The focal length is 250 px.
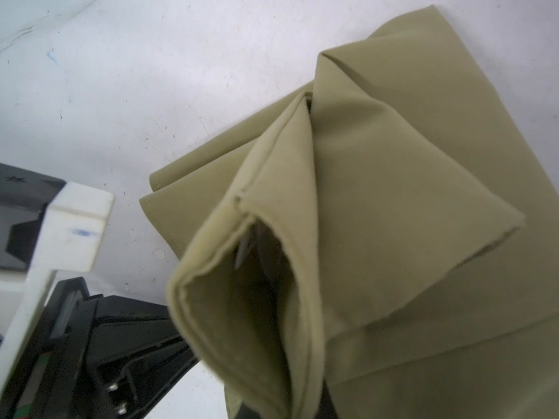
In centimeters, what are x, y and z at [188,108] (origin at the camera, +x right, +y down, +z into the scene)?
(-7.1, -7.4, 19.3)

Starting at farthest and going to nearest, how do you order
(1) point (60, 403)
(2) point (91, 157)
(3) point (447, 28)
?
(2) point (91, 157), (3) point (447, 28), (1) point (60, 403)

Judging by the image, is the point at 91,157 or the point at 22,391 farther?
the point at 91,157

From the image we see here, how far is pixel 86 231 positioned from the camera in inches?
4.08

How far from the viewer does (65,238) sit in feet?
0.334

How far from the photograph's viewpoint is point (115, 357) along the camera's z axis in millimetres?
126

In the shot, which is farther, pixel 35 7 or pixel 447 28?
pixel 35 7

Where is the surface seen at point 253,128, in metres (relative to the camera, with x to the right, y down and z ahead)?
(-0.018, -0.051, 0.166)

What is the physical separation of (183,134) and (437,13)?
0.181 metres

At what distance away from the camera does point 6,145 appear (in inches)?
10.86

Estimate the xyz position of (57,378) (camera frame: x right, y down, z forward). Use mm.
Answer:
(-97, 69, 111)

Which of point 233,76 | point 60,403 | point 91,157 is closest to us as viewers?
point 60,403

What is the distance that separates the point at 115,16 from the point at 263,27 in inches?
5.66

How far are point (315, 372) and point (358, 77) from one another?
5.17 inches

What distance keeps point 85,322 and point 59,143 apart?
0.197 m

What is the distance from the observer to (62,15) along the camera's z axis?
237 millimetres

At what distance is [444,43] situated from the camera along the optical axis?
12.2 centimetres

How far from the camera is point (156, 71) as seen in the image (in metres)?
0.202

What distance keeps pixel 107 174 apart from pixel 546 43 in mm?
314

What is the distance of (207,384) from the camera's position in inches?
7.93

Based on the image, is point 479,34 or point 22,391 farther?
point 479,34

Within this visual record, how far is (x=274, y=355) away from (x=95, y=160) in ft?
0.801

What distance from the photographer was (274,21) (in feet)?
0.545
